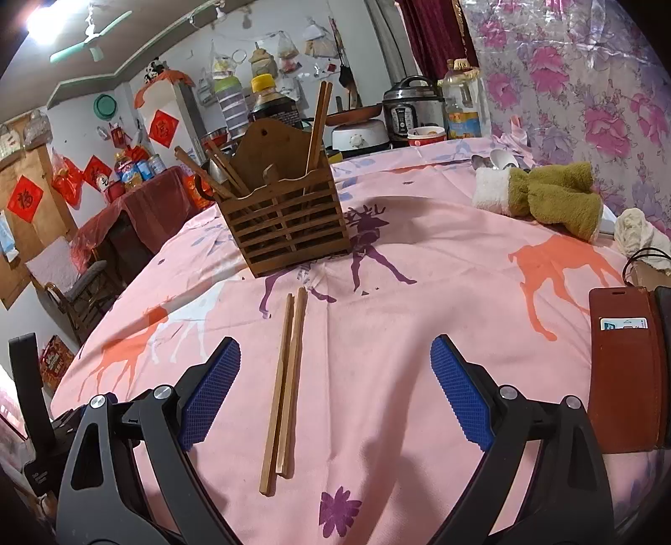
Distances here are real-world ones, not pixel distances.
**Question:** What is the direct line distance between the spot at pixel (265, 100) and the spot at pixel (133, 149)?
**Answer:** around 3.024 meters

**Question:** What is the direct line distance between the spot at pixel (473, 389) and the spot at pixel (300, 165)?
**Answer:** around 0.321 meters

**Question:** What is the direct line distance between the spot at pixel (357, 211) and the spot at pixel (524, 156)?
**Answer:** around 0.474 meters

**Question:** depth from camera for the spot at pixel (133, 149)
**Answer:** around 2.025 meters

